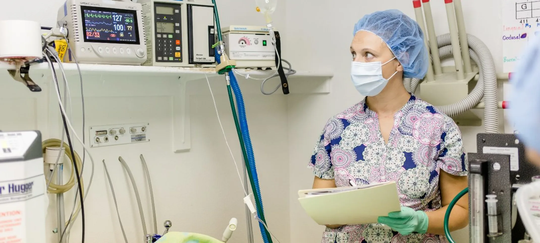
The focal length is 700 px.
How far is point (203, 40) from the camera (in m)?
2.305
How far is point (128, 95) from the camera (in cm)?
238.5
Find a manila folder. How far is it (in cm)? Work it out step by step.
Location: (350, 203)
Edge pixels: (302, 206), (398, 200)
Span in the image = √((398 − 302)² + (206 − 200)²) = 96 px
Actual span ≈ 25.5 cm
Depth = focal length × actual span / span in the image = 700 × 25.5 / 96 = 185.9 cm
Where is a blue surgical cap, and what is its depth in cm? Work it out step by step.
Location: (399, 39)
Edge pixels: (373, 13), (427, 70)
Span in the image = √((427 − 373)² + (70 − 13)²) = 79 px
Actual span ≈ 25.0 cm
Depth = focal length × actual span / span in the image = 700 × 25.0 / 79 = 221.5 cm
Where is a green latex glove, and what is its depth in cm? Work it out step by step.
Location: (406, 221)
Edge pixels: (378, 219), (427, 222)
Span in the image = √((427 − 378)² + (222 − 219)²) = 49 px
Actual span ≈ 13.9 cm
Depth = focal length × actual span / span in the image = 700 × 13.9 / 49 = 198.6 cm
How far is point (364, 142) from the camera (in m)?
2.199
